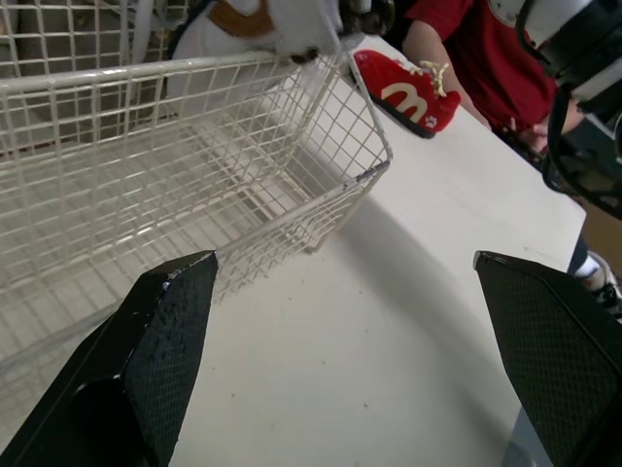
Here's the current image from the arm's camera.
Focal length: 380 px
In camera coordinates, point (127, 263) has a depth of 23 centimetres.
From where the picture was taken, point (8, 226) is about 22 centimetres away.
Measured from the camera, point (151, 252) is 25 centimetres away.
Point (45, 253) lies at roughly 22 centimetres from the camera.
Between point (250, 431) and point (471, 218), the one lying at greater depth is point (471, 218).
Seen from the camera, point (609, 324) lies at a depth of 6 centimetres.
